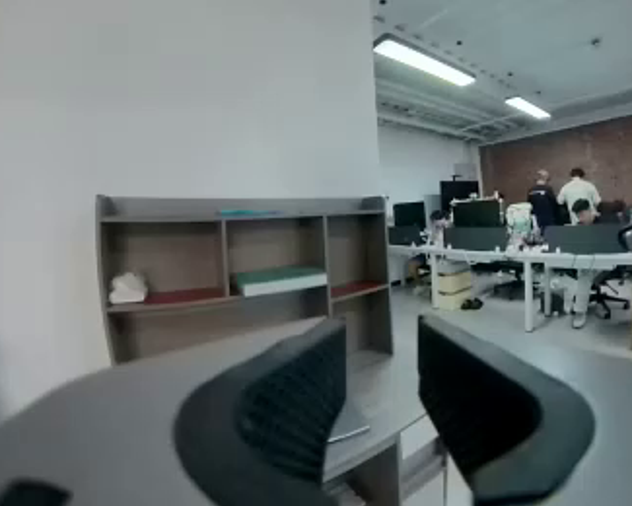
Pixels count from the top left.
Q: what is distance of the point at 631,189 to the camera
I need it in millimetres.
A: It's roughly 2985 millimetres from the lens.
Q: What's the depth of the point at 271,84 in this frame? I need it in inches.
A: The camera is 36.1 inches from the point at 271,84.
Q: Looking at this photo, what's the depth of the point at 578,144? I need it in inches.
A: It's roughly 140.5 inches from the lens.
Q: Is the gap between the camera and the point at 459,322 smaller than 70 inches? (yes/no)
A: no
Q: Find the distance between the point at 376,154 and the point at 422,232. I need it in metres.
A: Somewhere around 2.607 metres.
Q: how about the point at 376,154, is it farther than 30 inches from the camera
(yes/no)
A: yes
